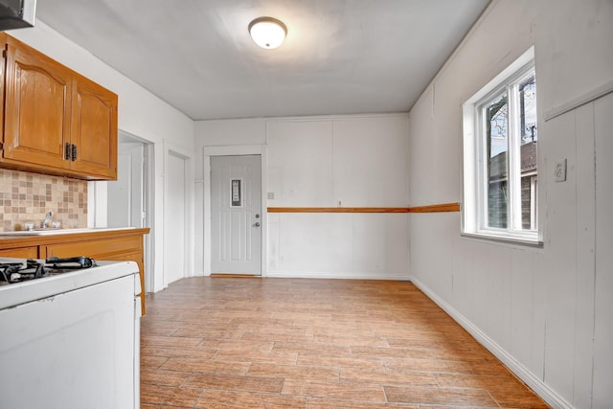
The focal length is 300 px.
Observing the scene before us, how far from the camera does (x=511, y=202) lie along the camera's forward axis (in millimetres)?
2131

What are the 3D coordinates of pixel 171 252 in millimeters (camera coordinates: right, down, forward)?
(-1989, 708, 4387)

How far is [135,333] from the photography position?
87 centimetres

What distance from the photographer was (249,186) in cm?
481

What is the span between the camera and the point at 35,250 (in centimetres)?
176

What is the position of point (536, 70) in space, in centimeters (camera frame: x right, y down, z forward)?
(132, -77, 171)

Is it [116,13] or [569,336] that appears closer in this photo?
[569,336]

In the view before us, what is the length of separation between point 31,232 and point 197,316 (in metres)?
1.52

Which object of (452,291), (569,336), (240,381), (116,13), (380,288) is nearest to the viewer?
(569,336)

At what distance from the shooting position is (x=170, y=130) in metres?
4.19

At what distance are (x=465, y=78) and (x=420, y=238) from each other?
2.14 m

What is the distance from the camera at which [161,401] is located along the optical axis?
1626mm

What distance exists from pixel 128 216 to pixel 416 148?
3.98 m

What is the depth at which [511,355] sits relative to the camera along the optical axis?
193cm

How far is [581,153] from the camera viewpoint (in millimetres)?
1384

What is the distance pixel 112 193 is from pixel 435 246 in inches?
160

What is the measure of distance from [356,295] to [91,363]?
129 inches

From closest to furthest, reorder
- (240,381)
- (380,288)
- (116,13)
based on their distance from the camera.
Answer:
(240,381) < (116,13) < (380,288)

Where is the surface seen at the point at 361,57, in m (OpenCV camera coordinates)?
(0.54, -1.45, 2.93)

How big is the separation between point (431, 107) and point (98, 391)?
12.3 feet

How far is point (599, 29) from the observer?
1.30m

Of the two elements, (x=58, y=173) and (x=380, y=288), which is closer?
(x=58, y=173)

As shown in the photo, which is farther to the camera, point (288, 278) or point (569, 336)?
point (288, 278)
